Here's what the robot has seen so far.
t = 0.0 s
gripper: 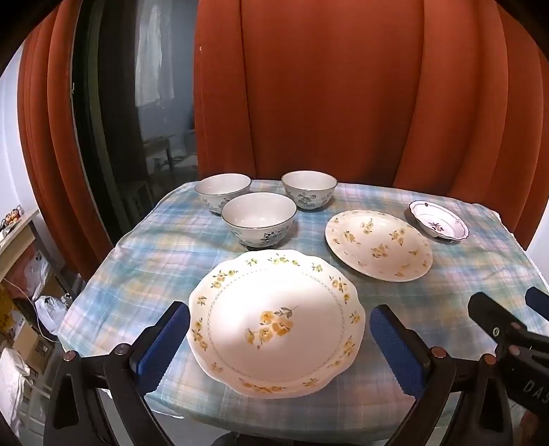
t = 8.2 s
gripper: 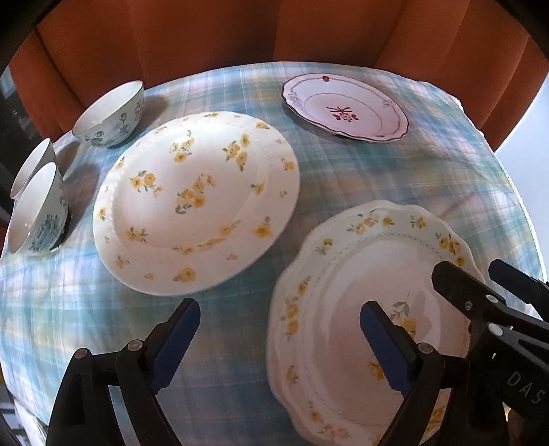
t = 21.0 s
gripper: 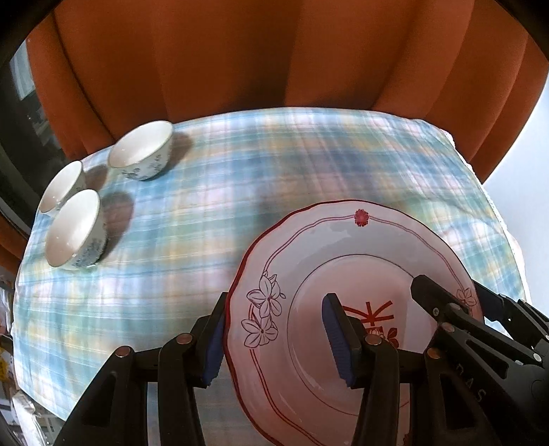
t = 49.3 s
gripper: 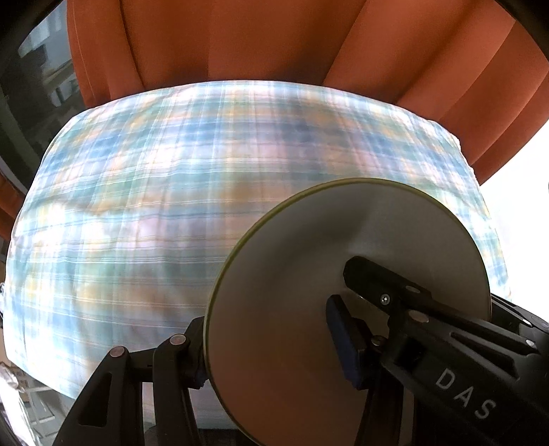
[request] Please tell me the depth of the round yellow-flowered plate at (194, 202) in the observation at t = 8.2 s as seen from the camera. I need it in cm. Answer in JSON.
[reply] {"estimate_cm": 19.3}
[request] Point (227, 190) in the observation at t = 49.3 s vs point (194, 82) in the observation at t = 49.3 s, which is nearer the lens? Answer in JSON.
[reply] {"estimate": "point (227, 190) in the observation at t = 49.3 s"}
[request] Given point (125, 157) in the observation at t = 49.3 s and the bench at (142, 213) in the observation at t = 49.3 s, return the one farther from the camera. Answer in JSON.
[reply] {"estimate": "point (125, 157) in the observation at t = 49.3 s"}
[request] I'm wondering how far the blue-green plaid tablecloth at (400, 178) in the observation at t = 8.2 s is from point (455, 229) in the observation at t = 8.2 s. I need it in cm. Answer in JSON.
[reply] {"estimate_cm": 9.3}
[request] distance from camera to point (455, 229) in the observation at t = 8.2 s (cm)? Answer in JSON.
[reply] {"estimate_cm": 19.0}
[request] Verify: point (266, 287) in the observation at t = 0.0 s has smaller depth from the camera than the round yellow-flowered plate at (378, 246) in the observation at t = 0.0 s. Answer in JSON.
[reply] {"estimate": true}
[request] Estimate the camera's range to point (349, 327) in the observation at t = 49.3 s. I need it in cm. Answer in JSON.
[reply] {"estimate_cm": 7.7}
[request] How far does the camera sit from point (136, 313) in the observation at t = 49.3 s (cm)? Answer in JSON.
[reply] {"estimate_cm": 18.5}
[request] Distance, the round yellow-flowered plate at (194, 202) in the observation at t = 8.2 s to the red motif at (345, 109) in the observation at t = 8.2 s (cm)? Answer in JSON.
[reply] {"estimate_cm": 23.9}
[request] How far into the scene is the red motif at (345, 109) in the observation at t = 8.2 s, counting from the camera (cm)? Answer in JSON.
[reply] {"estimate_cm": 27.0}
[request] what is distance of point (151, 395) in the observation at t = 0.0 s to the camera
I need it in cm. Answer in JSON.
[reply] {"estimate_cm": 15.3}
